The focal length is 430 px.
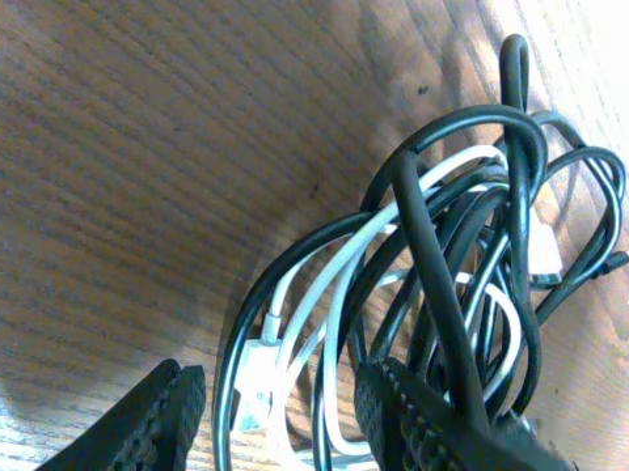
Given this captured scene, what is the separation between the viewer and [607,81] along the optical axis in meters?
0.207

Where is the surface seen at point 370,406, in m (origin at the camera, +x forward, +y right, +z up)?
(0.094, 0.012, -0.037)

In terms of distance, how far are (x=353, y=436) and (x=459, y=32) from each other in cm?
14.2

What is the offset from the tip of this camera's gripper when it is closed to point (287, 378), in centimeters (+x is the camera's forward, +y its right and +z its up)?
(2.5, 0.1, -0.7)

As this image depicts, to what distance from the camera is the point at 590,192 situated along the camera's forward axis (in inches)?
8.96

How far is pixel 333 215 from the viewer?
0.409 feet

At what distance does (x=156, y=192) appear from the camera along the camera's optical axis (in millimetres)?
92

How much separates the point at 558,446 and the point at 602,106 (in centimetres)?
23.2

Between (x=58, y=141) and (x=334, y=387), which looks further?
(x=334, y=387)

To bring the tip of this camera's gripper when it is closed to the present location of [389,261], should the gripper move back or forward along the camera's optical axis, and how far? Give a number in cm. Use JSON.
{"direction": "forward", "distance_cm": 2.2}

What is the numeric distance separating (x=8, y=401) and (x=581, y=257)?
0.235 m

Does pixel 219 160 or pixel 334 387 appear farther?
pixel 334 387

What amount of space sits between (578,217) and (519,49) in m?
0.122

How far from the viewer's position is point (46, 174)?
78mm

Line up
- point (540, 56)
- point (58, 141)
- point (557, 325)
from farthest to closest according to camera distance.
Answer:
point (557, 325)
point (540, 56)
point (58, 141)

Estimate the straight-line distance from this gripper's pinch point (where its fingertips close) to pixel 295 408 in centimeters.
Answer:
4.7

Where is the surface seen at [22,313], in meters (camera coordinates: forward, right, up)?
(0.081, -0.059, -0.016)

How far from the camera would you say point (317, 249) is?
11.2 centimetres

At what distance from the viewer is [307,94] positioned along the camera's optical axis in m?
0.109

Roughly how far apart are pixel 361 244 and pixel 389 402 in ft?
0.142

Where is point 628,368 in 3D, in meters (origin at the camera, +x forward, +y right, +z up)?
(0.360, 0.250, -0.107)

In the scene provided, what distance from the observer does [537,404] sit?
263 millimetres

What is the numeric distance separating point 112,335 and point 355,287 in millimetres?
63

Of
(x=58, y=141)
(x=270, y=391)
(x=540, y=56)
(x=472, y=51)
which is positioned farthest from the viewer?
(x=540, y=56)

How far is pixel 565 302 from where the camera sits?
0.809 ft

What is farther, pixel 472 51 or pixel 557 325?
pixel 557 325

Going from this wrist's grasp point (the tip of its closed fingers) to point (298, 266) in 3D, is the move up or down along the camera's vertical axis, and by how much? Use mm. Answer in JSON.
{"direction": "up", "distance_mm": 26}
